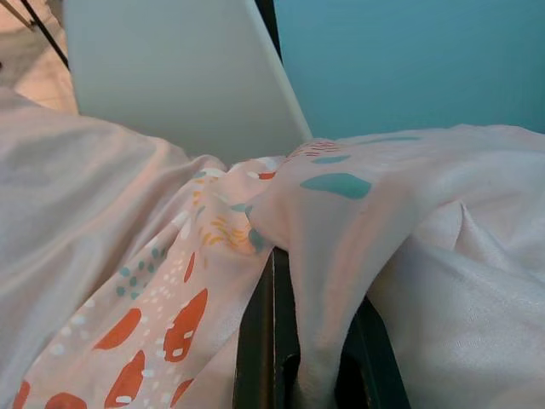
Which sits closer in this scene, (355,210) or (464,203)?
(355,210)

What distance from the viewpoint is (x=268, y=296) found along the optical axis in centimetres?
7.2

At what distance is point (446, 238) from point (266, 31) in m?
0.358

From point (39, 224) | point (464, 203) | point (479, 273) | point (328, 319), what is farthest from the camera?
point (39, 224)

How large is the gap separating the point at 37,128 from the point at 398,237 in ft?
1.085

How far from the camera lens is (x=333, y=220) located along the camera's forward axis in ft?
0.258

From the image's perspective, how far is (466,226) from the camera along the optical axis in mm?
113

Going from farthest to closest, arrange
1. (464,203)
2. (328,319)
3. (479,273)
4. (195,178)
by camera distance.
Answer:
(195,178) → (464,203) → (479,273) → (328,319)

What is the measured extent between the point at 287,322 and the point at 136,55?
44.2 centimetres

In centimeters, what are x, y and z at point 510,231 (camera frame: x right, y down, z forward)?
(8.4, 1.1, 12.0)

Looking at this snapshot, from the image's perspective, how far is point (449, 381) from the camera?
7.7cm

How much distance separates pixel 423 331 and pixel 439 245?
0.032 meters

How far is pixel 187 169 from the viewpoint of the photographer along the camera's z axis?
35.2 centimetres

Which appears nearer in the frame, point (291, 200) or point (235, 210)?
point (291, 200)

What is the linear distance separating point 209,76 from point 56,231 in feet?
0.848

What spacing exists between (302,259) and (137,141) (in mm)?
329

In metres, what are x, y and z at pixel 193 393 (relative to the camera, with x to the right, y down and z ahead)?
(-0.019, 0.048, 0.087)

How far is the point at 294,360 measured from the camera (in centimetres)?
6.3

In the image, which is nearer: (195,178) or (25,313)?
(25,313)

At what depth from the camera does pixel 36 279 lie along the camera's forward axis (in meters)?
0.225

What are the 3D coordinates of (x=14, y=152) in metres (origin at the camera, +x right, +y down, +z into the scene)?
(-0.197, -0.037, 0.270)

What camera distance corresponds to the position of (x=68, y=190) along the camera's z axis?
0.279 metres

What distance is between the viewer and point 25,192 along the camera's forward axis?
0.260 m
